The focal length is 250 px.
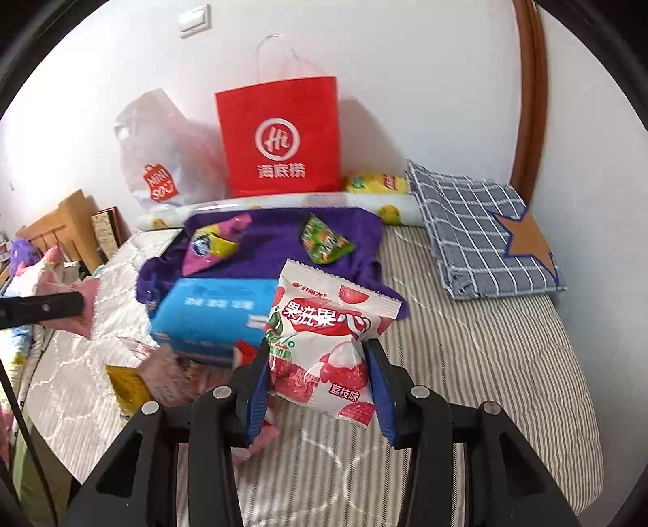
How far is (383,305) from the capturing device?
131mm

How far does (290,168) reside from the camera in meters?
0.444

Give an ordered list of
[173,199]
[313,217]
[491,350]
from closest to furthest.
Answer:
[491,350]
[313,217]
[173,199]

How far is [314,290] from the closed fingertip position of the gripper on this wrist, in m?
0.032

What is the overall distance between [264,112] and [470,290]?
0.444 metres

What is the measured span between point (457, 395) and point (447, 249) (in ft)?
0.648

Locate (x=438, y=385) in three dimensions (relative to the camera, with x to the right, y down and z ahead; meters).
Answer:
(0.122, 0.106, 0.222)

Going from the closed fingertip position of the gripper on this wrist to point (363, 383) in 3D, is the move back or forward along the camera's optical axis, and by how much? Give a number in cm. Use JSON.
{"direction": "back", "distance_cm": 3.3}

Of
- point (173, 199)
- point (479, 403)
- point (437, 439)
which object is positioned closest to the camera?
point (437, 439)

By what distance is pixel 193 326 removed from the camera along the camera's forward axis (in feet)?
0.717

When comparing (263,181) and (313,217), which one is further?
(263,181)

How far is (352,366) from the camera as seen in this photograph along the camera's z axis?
0.097 metres

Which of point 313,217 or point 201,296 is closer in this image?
point 201,296

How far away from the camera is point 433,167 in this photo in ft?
1.675

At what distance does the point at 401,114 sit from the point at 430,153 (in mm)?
116

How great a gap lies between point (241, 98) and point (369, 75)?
0.896 feet

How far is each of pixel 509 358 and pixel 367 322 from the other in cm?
24.9

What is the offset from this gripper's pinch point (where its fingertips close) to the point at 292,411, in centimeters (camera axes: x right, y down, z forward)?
(-2.8, 8.5, 8.4)

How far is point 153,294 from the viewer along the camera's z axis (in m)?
0.282

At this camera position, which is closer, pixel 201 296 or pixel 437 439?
pixel 437 439

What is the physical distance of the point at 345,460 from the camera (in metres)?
0.175

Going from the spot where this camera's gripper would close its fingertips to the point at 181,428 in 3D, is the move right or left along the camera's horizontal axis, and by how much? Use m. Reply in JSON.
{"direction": "left", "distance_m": 0.047}

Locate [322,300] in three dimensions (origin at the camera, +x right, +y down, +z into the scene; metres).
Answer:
(0.001, 0.009, 0.124)

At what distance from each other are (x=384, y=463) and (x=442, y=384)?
10.3 cm

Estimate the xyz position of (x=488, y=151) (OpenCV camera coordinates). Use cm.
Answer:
(41.5, -32.3, 44.9)

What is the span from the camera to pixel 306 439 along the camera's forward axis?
7.55 inches

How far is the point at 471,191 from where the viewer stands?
16.72 inches
